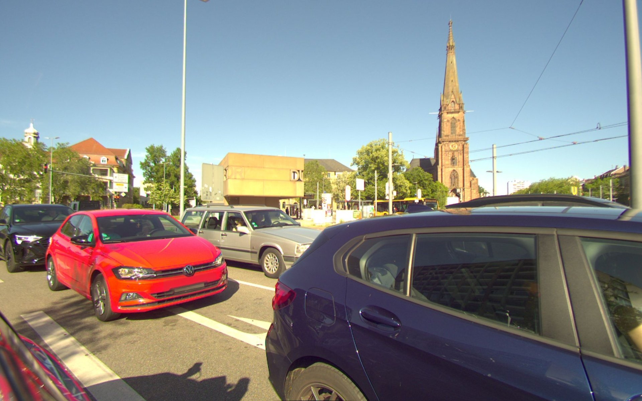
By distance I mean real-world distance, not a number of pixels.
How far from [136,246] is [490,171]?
31.1 m

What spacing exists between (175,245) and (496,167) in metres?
31.2

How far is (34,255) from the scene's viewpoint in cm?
766

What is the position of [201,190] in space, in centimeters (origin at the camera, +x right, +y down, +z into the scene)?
(-497, -37, 1448)

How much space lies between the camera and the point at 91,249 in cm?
459

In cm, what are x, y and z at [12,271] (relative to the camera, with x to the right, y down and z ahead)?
(-705, 163, 775)

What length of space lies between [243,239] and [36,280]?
4358mm

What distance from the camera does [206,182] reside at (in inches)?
576

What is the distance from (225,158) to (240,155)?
257 cm

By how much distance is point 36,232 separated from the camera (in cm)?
777

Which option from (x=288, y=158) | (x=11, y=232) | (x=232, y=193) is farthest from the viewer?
(x=288, y=158)

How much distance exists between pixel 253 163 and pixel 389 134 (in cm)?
1833

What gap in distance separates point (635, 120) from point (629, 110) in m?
0.33

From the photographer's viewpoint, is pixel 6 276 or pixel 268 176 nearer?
pixel 6 276

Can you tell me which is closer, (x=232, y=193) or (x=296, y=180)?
(x=232, y=193)

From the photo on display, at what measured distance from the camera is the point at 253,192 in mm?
38445

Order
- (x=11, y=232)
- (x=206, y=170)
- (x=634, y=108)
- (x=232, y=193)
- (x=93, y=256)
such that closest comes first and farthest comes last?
(x=93, y=256) < (x=634, y=108) < (x=11, y=232) < (x=206, y=170) < (x=232, y=193)

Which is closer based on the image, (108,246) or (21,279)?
(108,246)

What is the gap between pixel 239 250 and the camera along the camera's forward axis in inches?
286

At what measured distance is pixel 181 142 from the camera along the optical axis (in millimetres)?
16192

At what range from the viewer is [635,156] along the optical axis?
660cm

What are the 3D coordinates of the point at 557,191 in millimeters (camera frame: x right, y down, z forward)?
(2862, -94, 3953)

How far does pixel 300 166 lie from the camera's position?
40.8 m
